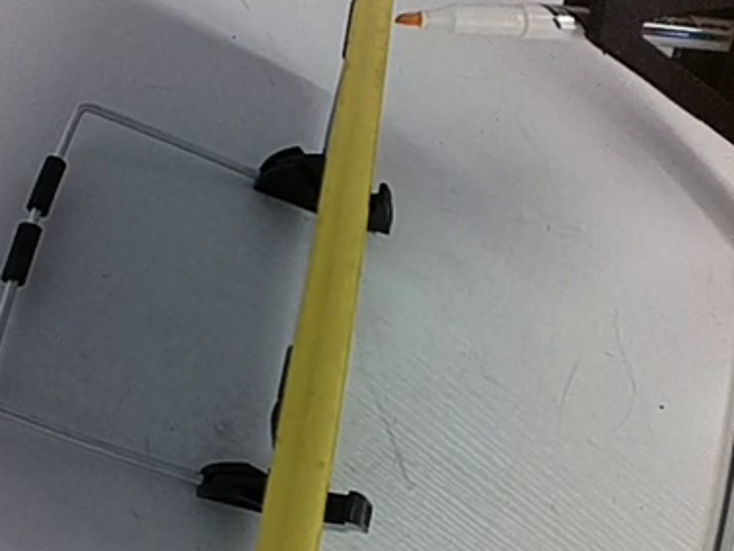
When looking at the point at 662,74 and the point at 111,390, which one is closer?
the point at 662,74

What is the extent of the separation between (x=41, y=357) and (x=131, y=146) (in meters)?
0.119

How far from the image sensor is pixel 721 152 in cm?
64.0

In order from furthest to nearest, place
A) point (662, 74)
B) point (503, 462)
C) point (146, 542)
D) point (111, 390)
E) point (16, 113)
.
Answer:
1. point (503, 462)
2. point (16, 113)
3. point (111, 390)
4. point (146, 542)
5. point (662, 74)

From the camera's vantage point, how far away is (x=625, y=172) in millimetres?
515

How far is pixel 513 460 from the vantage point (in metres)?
0.338

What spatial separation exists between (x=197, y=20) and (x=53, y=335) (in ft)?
0.713

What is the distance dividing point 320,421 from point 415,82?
0.396m

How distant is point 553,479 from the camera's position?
0.346 m

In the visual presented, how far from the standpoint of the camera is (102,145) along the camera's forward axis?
1.000 ft

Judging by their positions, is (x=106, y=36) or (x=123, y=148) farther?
(x=106, y=36)

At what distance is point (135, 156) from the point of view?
311 mm

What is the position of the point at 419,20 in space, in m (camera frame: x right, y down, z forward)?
(0.015, -0.067, 0.167)

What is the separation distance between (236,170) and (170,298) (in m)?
0.083

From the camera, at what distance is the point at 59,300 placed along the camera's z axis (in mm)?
262

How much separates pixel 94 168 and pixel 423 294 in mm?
182

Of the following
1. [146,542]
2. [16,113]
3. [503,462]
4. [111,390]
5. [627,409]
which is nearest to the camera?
[146,542]

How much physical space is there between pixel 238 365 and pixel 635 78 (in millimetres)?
512

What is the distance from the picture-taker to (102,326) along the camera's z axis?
0.267m

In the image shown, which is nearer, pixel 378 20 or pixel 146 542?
pixel 378 20

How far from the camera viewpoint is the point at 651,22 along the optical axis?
0.174m

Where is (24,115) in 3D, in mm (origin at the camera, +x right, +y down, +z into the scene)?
(-167, -82, 291)

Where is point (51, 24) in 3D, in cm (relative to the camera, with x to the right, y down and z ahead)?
(-17.1, -14.4, 32.3)
